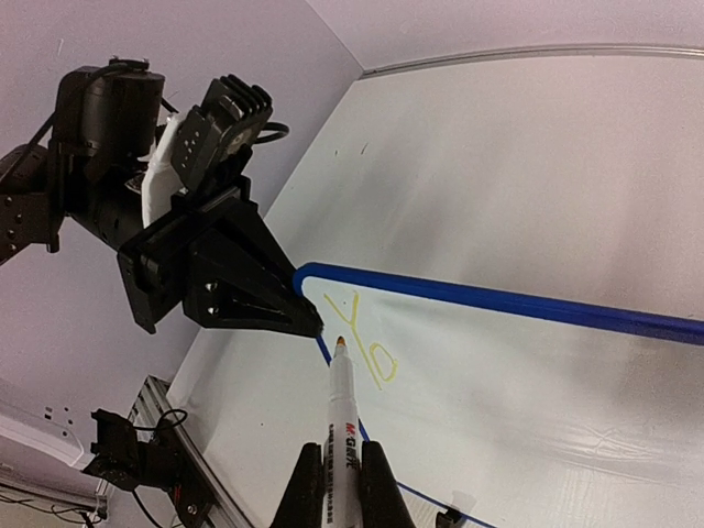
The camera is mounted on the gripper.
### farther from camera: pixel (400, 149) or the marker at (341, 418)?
Pixel (400, 149)

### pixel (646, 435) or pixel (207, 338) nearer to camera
Pixel (646, 435)

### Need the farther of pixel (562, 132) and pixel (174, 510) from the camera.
Pixel (174, 510)

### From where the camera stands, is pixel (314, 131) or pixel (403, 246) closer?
Pixel (403, 246)

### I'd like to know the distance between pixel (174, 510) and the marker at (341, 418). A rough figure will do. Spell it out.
Twenty inches

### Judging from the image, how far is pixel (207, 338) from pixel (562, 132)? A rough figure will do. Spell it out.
Twenty-three inches

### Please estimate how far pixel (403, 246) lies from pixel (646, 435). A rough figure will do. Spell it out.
Twelve inches

